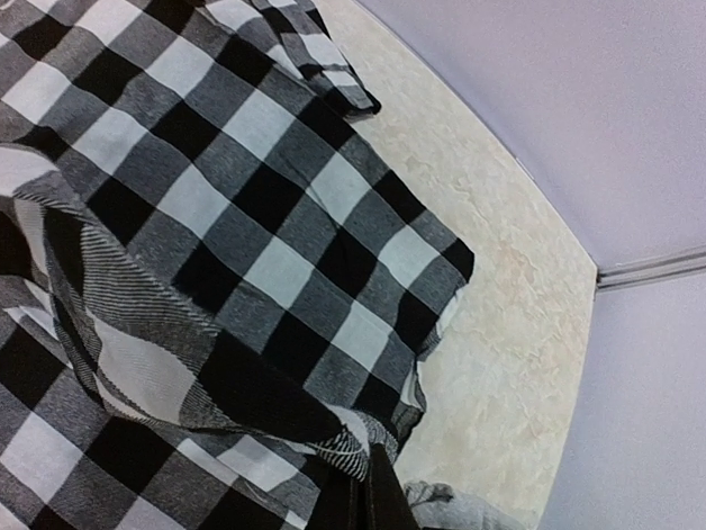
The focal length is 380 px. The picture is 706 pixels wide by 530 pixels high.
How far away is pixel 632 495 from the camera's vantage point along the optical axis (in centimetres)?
34.1

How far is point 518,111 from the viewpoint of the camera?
42.5 cm

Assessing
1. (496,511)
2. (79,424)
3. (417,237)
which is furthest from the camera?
(496,511)

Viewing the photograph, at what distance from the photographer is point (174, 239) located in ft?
0.730

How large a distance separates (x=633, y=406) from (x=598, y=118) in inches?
15.56

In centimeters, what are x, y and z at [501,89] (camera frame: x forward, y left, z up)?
(40.9, -18.1, 21.3)

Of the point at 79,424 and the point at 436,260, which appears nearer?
the point at 79,424

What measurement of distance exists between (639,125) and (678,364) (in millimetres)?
334

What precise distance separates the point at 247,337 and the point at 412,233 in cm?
14.6

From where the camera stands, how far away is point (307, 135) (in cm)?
26.7

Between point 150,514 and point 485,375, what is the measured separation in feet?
1.034

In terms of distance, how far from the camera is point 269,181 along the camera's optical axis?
0.875 ft

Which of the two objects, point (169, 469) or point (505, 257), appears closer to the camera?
point (169, 469)

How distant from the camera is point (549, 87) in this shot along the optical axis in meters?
0.377

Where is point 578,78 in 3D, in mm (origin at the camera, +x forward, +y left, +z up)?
(347, -255, 211)

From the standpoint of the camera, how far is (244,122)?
10.14 inches

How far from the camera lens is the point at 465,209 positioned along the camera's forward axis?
1.263ft

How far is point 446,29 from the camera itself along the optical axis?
1.227 feet

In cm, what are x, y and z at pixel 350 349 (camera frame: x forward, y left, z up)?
(27.4, 0.2, -6.1)

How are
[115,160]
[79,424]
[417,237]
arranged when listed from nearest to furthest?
[79,424]
[115,160]
[417,237]

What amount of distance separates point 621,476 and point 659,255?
1.149 ft

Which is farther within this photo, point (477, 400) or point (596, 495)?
point (596, 495)

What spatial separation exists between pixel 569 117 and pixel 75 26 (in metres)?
0.514
